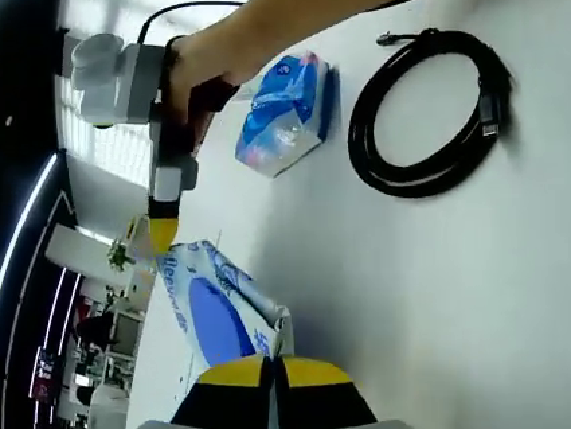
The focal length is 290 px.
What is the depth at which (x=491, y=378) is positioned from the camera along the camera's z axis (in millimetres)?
80

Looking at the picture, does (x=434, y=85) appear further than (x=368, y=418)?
Yes

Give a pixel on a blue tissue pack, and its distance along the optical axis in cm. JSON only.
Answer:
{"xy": [288, 114], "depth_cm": 27.6}

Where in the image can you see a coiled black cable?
(426, 114)

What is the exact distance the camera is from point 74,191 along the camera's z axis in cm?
429.3

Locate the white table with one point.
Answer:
(528, 327)

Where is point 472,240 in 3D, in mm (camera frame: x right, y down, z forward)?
(90, 12, 116)

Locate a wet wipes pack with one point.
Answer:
[207, 311]

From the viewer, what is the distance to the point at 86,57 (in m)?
0.139

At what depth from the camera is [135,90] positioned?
0.171 m

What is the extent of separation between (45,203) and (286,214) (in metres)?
5.020

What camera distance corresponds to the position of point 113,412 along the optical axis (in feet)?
5.428

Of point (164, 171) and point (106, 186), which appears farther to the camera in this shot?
point (106, 186)

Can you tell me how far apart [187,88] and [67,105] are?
12.407 feet

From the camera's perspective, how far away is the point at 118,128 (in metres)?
2.968

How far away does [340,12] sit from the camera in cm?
16.5

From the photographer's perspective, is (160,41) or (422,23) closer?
(422,23)

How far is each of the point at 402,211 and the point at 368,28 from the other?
0.262 metres

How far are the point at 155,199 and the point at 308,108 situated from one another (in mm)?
168

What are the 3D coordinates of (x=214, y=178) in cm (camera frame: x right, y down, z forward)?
(-16.4, -8.4, 64.1)

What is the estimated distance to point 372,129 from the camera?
21.2 cm
